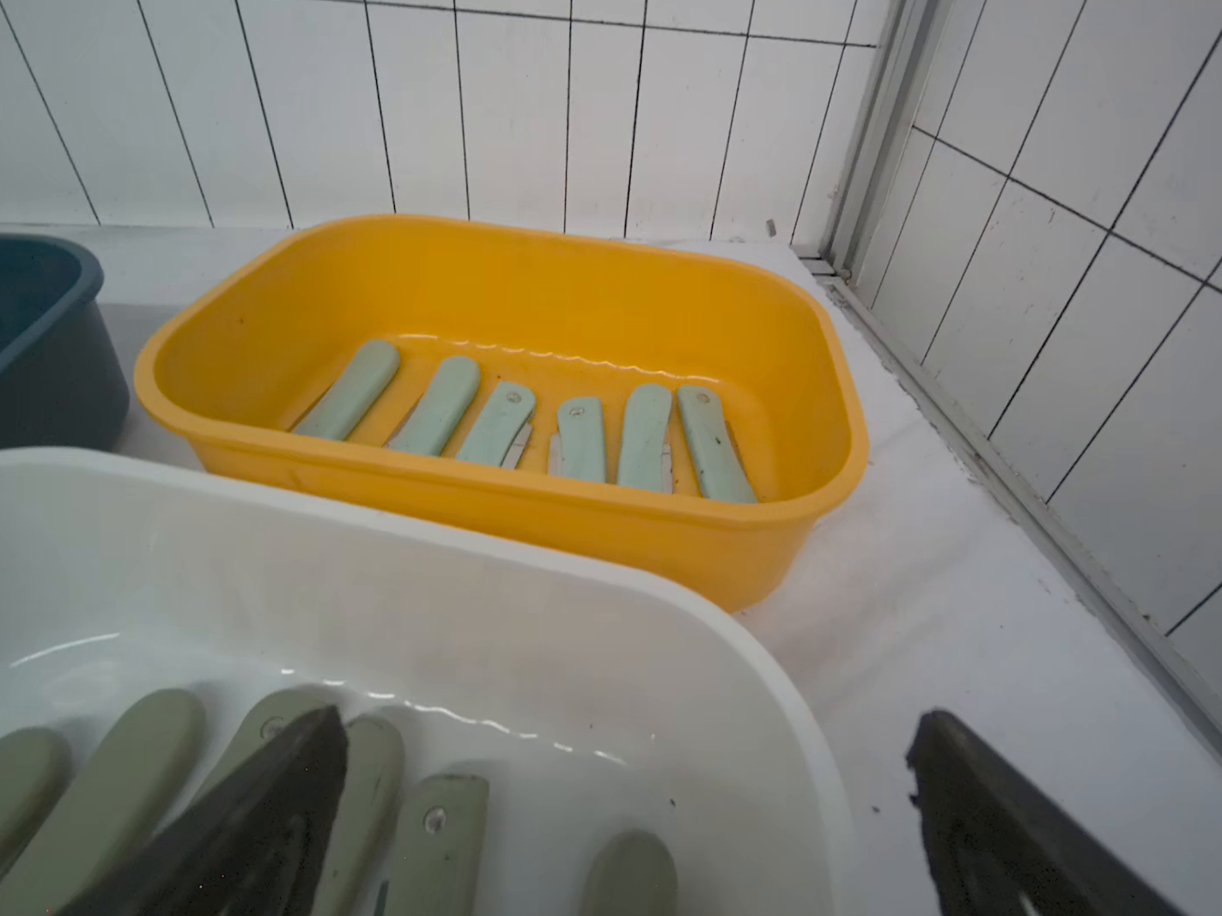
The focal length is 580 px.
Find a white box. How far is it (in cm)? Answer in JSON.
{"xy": [182, 566], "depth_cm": 16.6}
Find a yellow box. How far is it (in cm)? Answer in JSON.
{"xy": [538, 300], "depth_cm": 30.1}
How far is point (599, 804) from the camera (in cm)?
15.8
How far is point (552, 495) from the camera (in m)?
0.163
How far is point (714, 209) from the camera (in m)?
0.491
